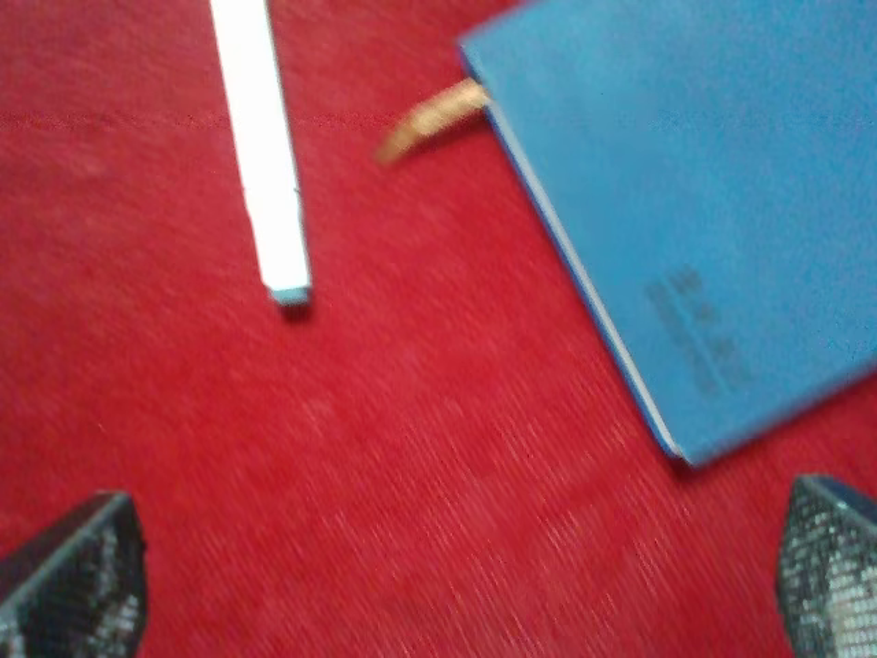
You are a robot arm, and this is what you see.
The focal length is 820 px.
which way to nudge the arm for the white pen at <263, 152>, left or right Left.
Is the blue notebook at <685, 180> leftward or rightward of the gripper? Right.
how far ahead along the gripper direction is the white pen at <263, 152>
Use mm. ~180 millimeters.
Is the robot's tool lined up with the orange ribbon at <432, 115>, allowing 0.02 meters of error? No.
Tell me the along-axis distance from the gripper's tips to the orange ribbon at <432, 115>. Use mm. ~189 millimeters.
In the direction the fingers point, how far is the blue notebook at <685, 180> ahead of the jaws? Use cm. ~16.7 centimeters.
